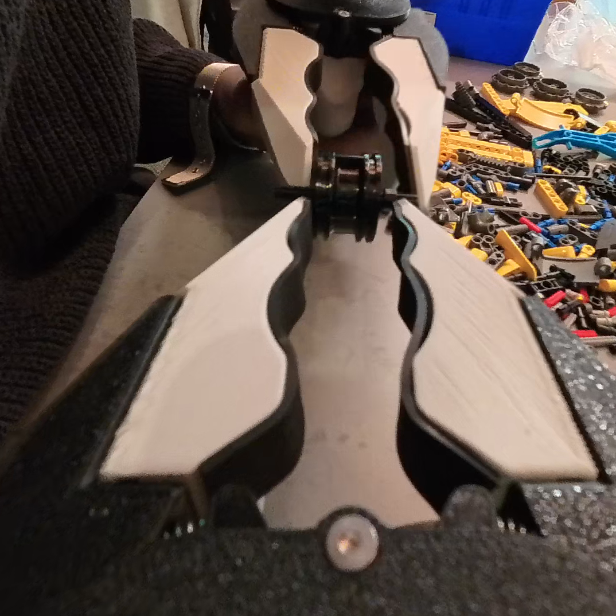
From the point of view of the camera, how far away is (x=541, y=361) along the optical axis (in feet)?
0.25

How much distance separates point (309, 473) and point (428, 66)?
0.18 meters

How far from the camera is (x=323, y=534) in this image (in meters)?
0.06

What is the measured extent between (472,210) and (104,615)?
11.75 inches

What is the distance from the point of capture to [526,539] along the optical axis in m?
0.05

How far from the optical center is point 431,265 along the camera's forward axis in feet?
0.33

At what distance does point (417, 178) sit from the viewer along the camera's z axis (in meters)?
0.16

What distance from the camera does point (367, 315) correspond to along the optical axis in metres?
0.25

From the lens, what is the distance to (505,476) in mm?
64

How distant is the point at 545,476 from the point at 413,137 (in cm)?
13.5

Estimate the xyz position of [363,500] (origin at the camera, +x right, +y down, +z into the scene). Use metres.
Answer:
(0.023, 0.071, 0.186)

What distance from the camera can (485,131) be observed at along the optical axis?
38.4 cm

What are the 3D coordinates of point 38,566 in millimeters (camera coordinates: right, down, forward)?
(-30, 29, 62)

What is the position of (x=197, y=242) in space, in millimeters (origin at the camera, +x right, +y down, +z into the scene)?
(-62, -41, 277)

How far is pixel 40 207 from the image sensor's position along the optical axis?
0.683 ft
